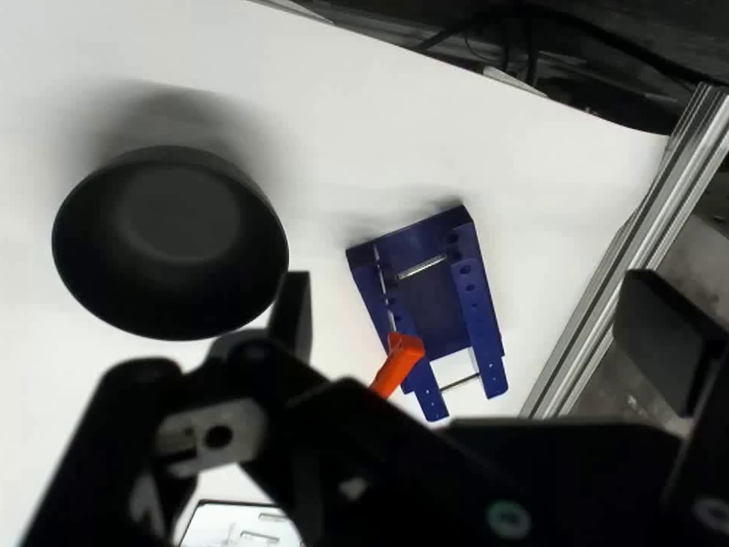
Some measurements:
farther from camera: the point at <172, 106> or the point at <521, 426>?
The point at <172, 106> is more distant.
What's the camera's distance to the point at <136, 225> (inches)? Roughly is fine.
I'd say 19 inches.
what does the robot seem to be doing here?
probably handling small items on a table, exact task unclear
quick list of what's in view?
black bowl, blue bracket-like holder, orange-red piece, dark gripper parts, metal rail, cables
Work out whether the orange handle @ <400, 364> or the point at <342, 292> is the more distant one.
Probably the point at <342, 292>.
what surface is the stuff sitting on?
plain white tabletop with a metal rail along one side
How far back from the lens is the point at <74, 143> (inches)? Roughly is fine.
I'd say 18 inches.
